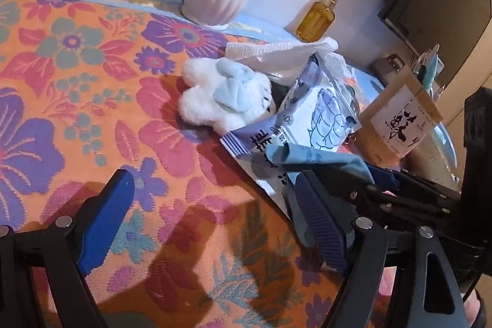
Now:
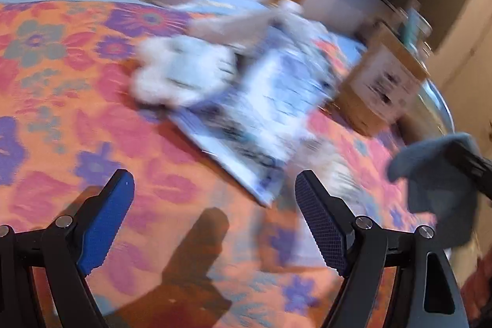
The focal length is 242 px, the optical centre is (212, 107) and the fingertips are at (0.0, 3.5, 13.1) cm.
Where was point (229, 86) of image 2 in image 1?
[270, 114]
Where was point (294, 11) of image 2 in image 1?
[331, 47]
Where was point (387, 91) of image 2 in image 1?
[403, 128]
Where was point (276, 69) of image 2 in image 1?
[314, 102]
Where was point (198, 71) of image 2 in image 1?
[242, 96]
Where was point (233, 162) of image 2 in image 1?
[272, 188]
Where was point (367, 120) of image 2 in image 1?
[382, 153]
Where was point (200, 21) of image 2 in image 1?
[237, 45]
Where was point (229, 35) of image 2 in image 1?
[268, 63]
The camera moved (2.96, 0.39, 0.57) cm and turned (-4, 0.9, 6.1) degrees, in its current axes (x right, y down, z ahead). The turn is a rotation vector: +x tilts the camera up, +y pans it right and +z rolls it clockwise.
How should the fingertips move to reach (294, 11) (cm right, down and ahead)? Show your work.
Same point in image 1: (331, 47)
Lens distortion: too large to triangulate
Estimated depth ≈ 19.7 cm
Right of the camera ≈ 7.4 cm
Down from the camera ≈ -8.7 cm
Offset = (right, down, depth) − fingertips = (7.4, -8.7, 19.7) − (0.0, 3.5, 13.1) = (7.4, -12.2, 6.6) cm
Between the fingers? no
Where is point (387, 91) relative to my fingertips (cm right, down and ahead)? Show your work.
Same point in image 1: (403, 128)
Lens distortion: too large to triangulate
Estimated depth ≈ 22.6 cm
Right of the camera ≈ 20.3 cm
Down from the camera ≈ -1.9 cm
Offset = (right, down, depth) − fingertips = (20.3, -1.9, 22.6) − (0.0, 3.5, 13.1) = (20.3, -5.4, 9.5) cm
Between the fingers? no
